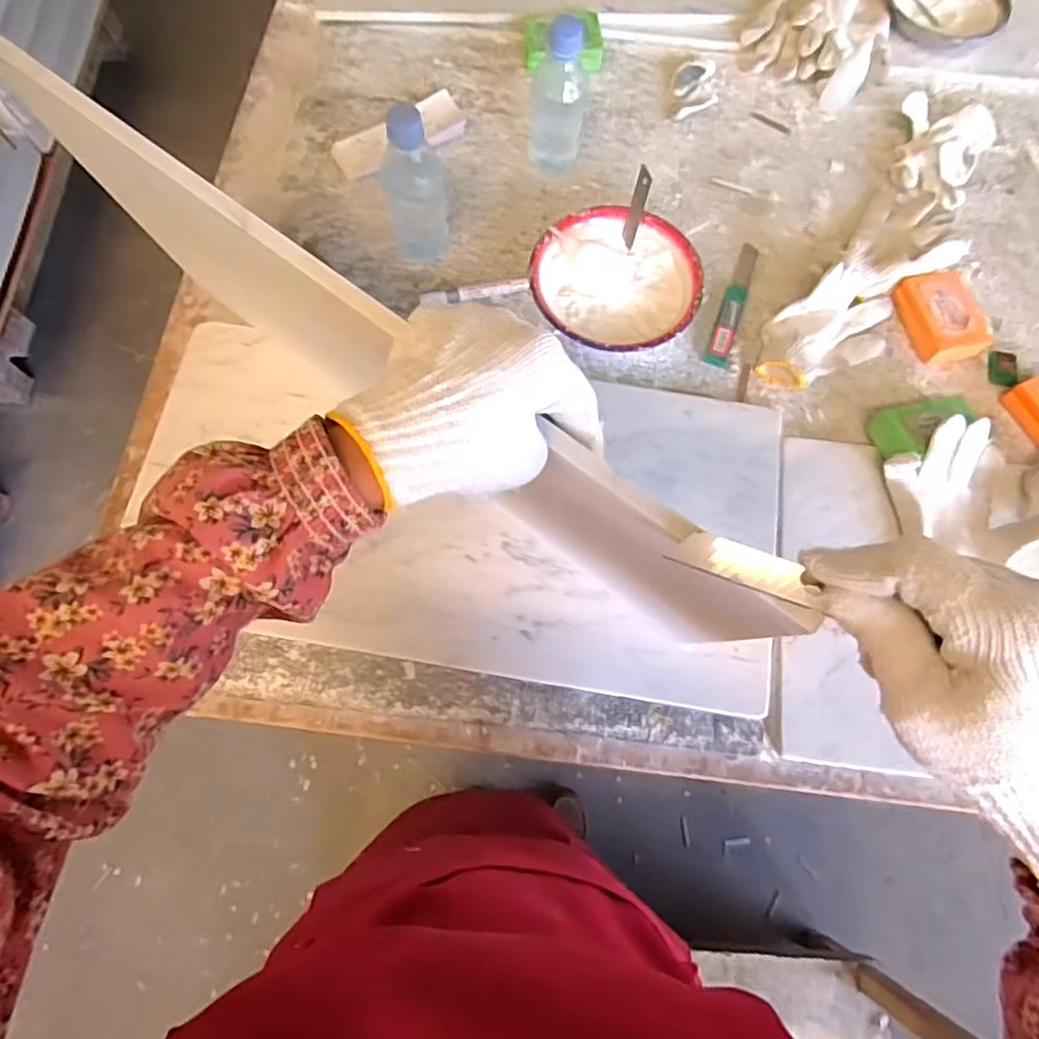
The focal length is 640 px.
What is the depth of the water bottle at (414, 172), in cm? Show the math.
Edges: (394, 104), (434, 260)
Physical size: about 15.9 cm
Apparent size = sqrt((434 - 394)^2 + (260 - 104)^2) = 161 px
Depth = focal length * physical size / apparent size = 640 * 15.9 / 161 = 63.2 cm
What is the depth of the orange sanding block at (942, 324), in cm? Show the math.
Edges: (923, 274), (962, 361)
Physical size: about 10.3 cm
Apparent size = sqrt((962 - 923)^2 + (361 - 274)^2) = 95 px
Depth = focal length * physical size / apparent size = 640 * 10.3 / 95 = 69.4 cm
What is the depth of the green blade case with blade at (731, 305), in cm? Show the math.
Edges: (752, 245), (713, 365)
Physical size: about 13.7 cm
Apparent size = sqrt((752 - 713)^2 + (365 - 245)^2) = 126 px
Depth = focal length * physical size / apparent size = 640 * 13.7 / 126 = 69.6 cm
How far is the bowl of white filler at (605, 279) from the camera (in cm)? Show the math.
Edges: (527, 277), (704, 276)
Physical size: about 18.7 cm
Apparent size = sqrt((704 - 527)^2 + (277 - 276)^2) = 177 px
Depth = focal length * physical size / apparent size = 640 * 18.7 / 177 = 67.6 cm
